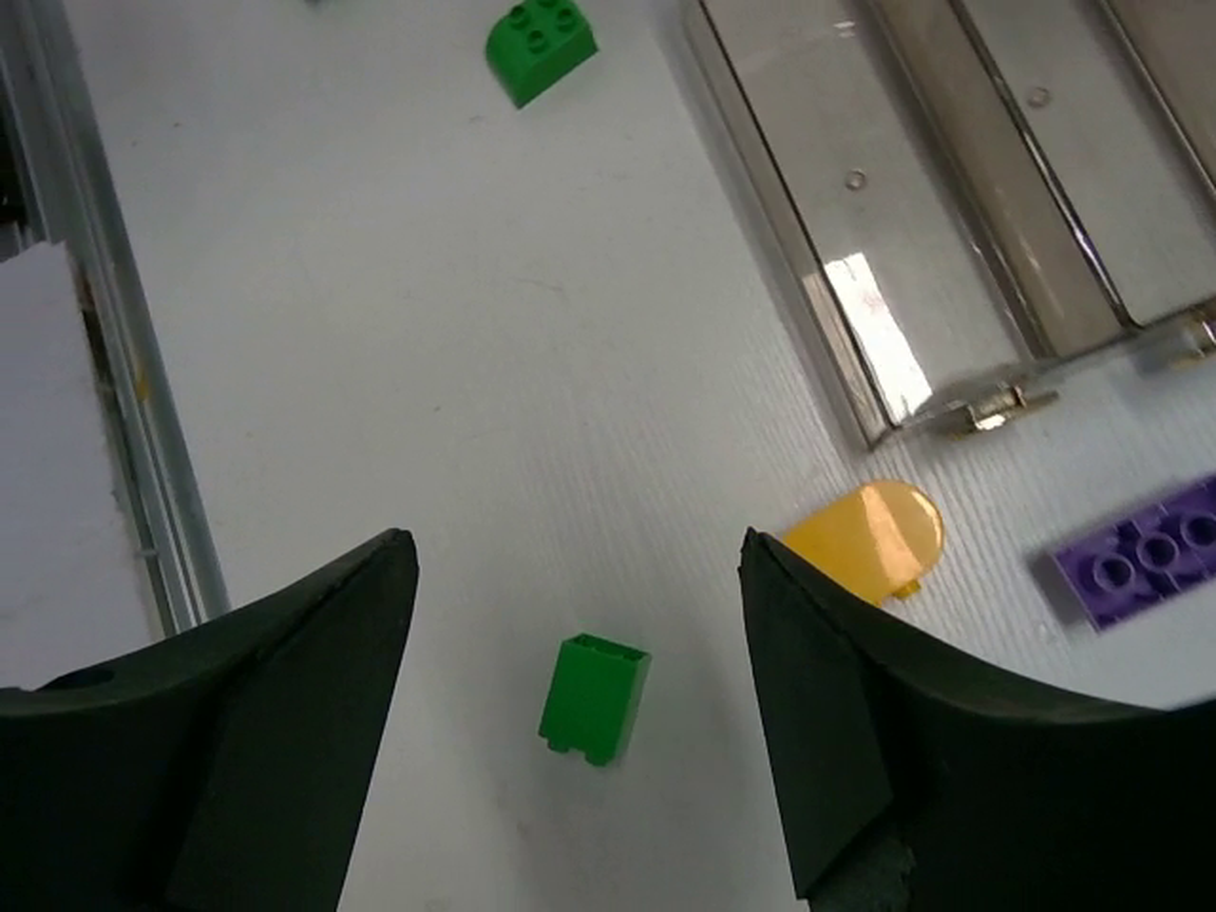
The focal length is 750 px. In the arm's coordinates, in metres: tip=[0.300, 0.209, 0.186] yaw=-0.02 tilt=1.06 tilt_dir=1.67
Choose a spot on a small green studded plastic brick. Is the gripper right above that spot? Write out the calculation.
Small green studded plastic brick: at (601, 673)
Where the gripper would land: (675, 569)
Offset right in the image ~ -0.025 m
Offset up in the image ~ -0.041 m
Image right, in the arm's axes = (cos(yaw), sin(yaw)) = (cos(-0.02), sin(-0.02)) = (1.000, -0.020)
Image up, in the arm's axes = (-sin(yaw), cos(yaw)) = (0.020, 1.000)
Move = offset right * image right + offset up * image up = -0.025 * (1.000, -0.020) + (-0.041) * (0.020, 1.000) = (-0.026, -0.041) m
Goal = tip + move = (0.300, 0.209) + (-0.026, -0.041) = (0.274, 0.168) m
Length of the move = sqrt((-0.026)**2 + (-0.041)**2) = 0.049 m
Lined up (within 0.02 m)? 0.049 >= 0.02, so no
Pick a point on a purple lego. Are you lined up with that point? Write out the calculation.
Purple lego: at (1150, 555)
Where the gripper would land: (675, 569)
Offset right in the image ~ 0.173 m
Offset up in the image ~ 0.004 m
Image right, in the arm's axes = (cos(yaw), sin(yaw)) = (cos(-0.02), sin(-0.02)) = (1.000, -0.020)
Image up, in the arm's axes = (-sin(yaw), cos(yaw)) = (0.020, 1.000)
Move = offset right * image right + offset up * image up = 0.173 * (1.000, -0.020) + 0.004 * (0.020, 1.000) = (0.173, 0.001) m
Goal = tip + move = (0.300, 0.209) + (0.173, 0.001) = (0.473, 0.210) m
Length of the move = sqrt(0.173**2 + 0.001**2) = 0.173 m
Lined up (within 0.02 m)? 0.173 >= 0.02, so no
